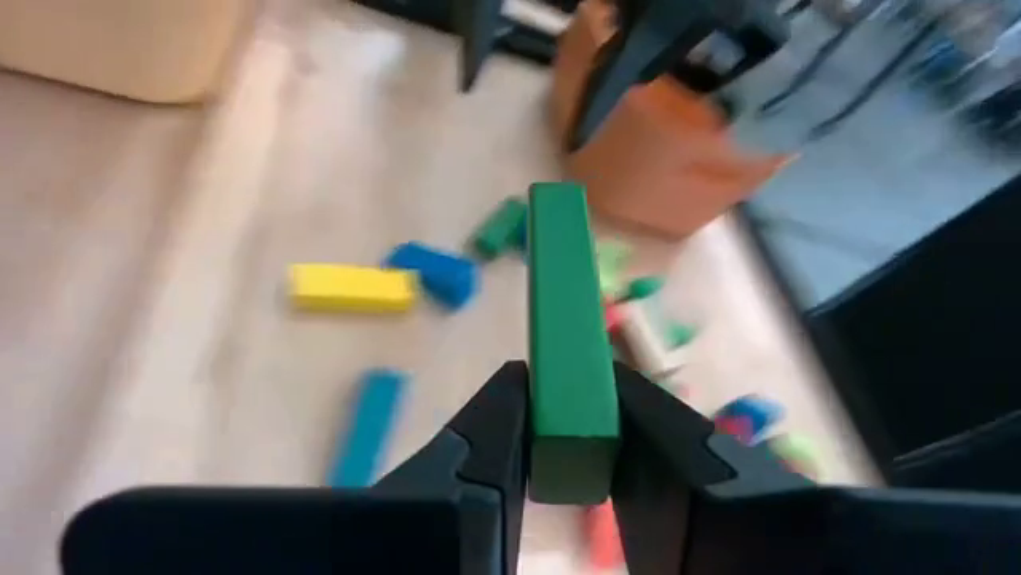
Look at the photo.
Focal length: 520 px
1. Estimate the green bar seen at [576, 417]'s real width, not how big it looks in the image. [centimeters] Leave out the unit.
1.4
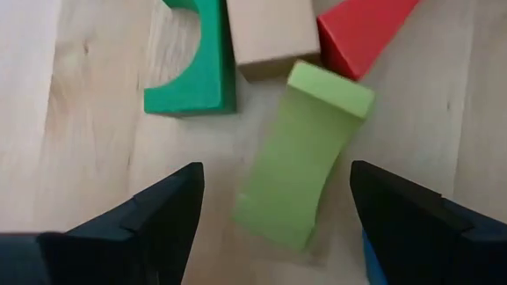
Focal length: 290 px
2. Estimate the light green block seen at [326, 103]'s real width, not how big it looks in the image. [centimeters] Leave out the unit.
2.9
